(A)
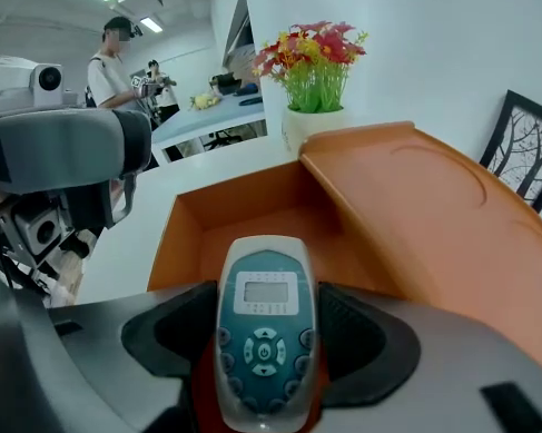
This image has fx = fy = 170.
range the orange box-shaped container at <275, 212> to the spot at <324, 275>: 80 mm
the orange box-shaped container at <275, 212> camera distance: 177 mm
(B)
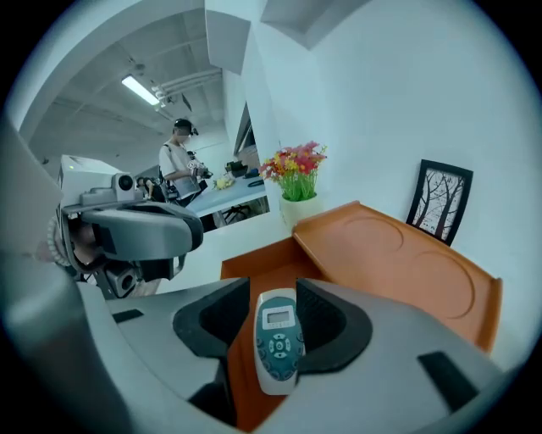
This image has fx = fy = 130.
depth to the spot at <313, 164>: 207 mm
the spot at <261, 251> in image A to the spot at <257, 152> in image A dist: 265 mm
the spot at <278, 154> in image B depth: 245 mm
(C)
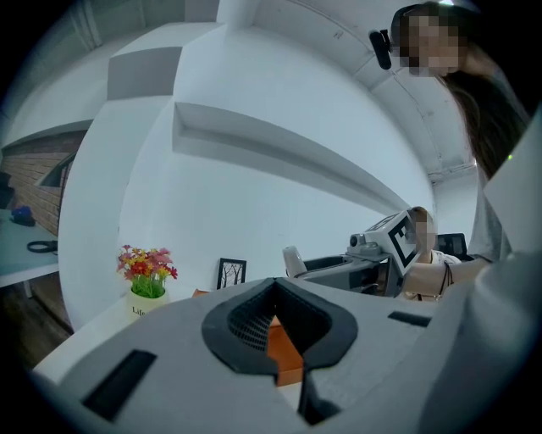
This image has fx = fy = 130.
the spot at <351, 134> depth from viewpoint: 660 mm
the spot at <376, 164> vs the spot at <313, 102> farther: the spot at <376, 164>
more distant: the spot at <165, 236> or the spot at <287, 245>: the spot at <287, 245>
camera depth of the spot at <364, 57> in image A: 268 mm
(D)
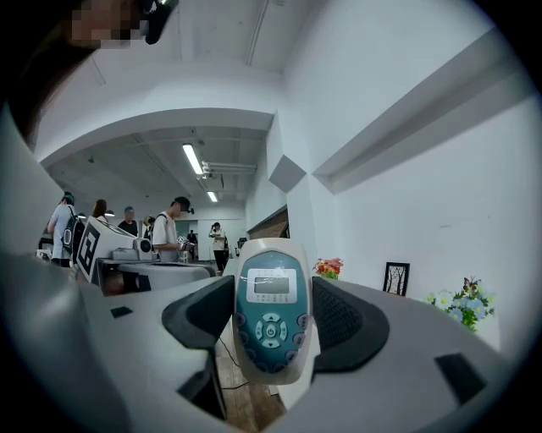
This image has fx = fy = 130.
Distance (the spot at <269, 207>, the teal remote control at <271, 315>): 1979 mm
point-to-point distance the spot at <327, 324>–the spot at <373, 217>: 693 mm
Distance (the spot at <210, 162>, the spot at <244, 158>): 855 mm
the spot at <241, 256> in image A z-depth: 93 mm
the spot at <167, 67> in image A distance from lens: 2595 mm
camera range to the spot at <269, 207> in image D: 2041 mm
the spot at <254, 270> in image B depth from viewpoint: 201 mm
